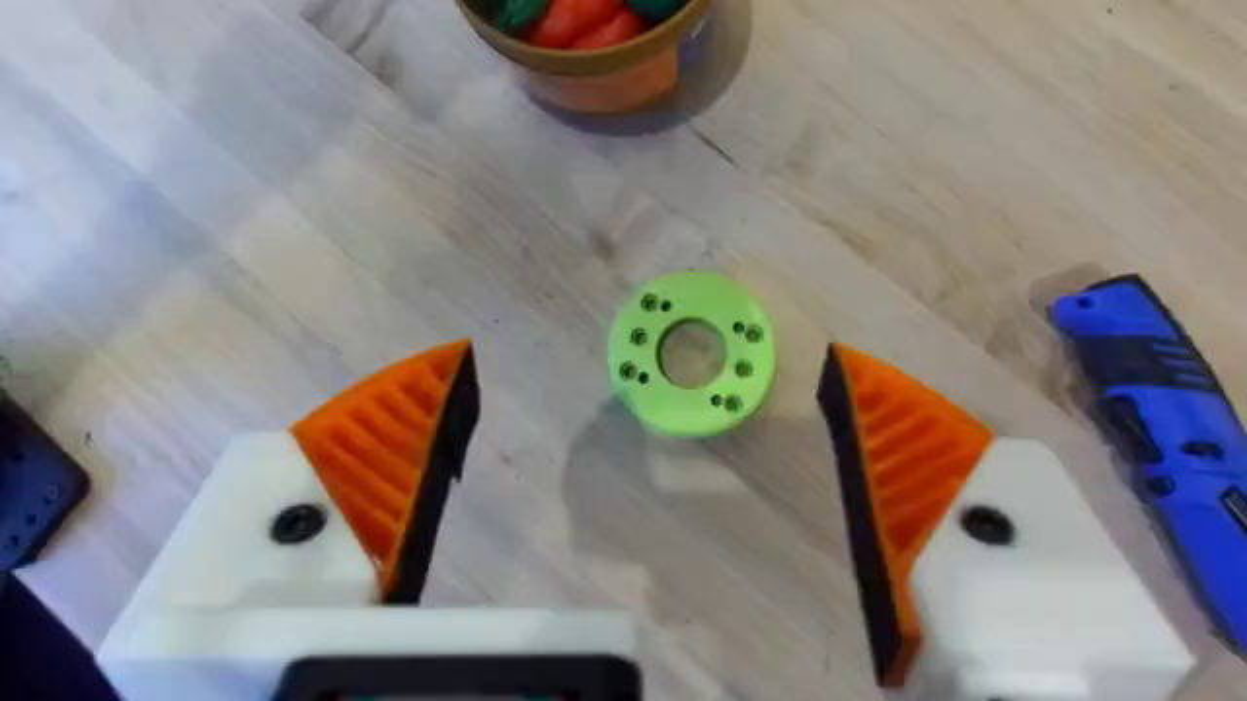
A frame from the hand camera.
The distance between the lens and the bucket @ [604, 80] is 13.6 in.
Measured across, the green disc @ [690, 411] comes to 3.4 in.
